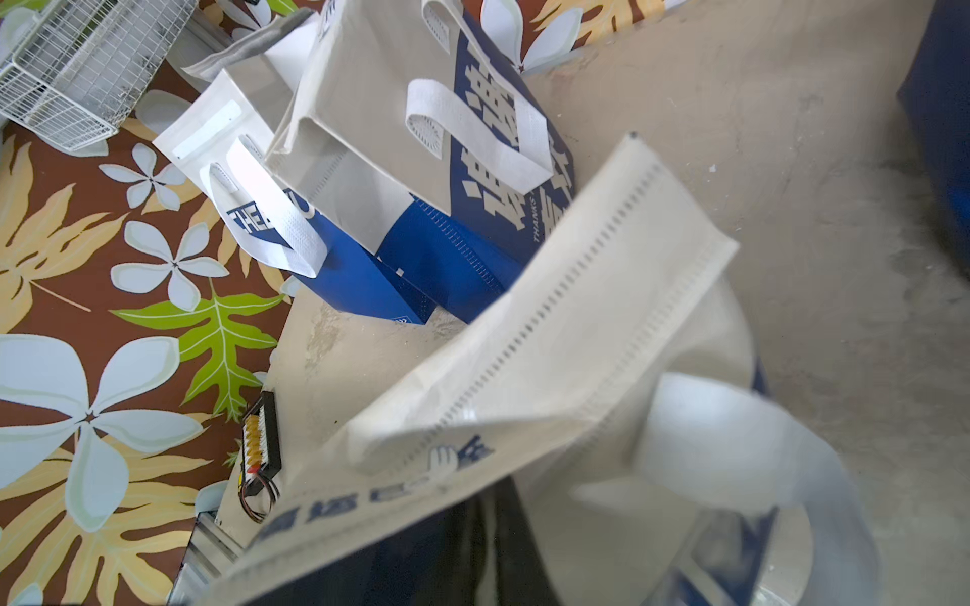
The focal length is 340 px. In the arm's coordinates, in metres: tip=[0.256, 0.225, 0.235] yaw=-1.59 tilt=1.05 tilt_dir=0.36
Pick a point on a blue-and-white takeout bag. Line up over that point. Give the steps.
Blue-and-white takeout bag: at (412, 118)
Spot straight below the gripper: (485, 495)
Offset right in the picture ~ -0.043 m
Offset up in the picture ~ 0.171 m
Picture right, in the arm's axes = (cos(yaw), sin(yaw)) = (cos(-1.59), sin(-1.59)) = (-0.019, -1.000)
Picture up, in the arm's axes = (-sin(yaw), cos(yaw)) = (1.000, -0.019)
Move = offset right * picture right + offset up * picture up = -0.043 * (-0.019, -1.000) + 0.171 * (1.000, -0.019) = (0.172, 0.040) m
New position = tip + move = (0.256, 0.225) + (0.172, 0.040) = (0.428, 0.265) m
Distance to move = sqrt(0.172**2 + 0.040**2) = 0.177 m
Already lined up (within 0.02 m)? 0.177 >= 0.02, so no
